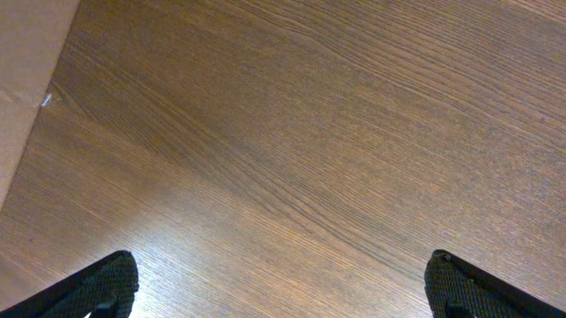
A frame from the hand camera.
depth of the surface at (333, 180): 300 millimetres
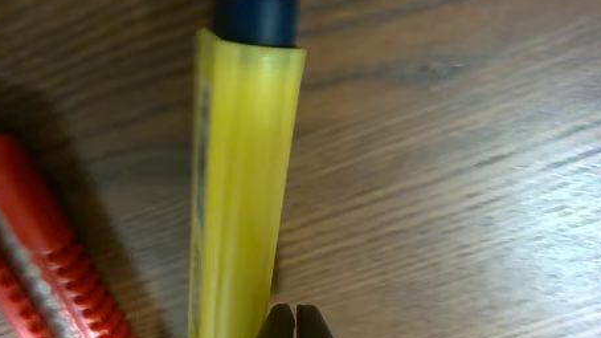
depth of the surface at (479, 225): 101 millimetres
